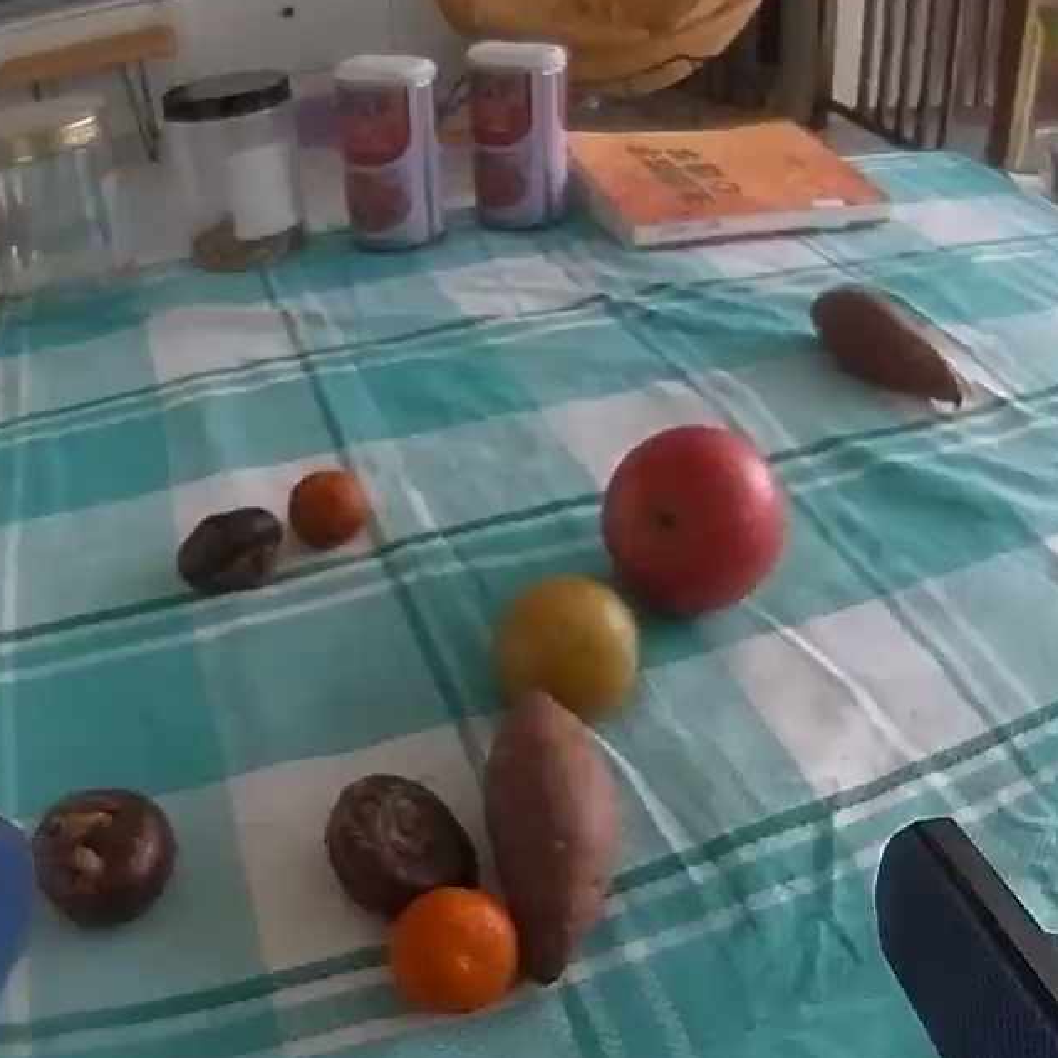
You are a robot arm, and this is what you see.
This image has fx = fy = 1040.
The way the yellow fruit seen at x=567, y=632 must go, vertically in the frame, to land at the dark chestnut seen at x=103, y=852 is down.
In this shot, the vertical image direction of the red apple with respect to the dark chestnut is up.
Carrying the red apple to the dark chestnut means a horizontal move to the left in the frame.
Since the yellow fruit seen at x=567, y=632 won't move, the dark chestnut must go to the right in the image to meet it.
